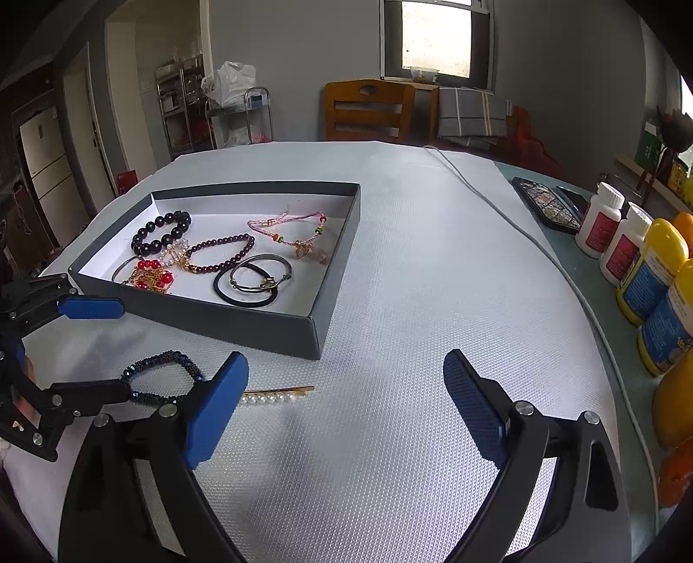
camera depth of the white textured worktop at (412, 303) - 19.1 cm
depth reading for the spot at pixel (243, 268) - 21.9 cm
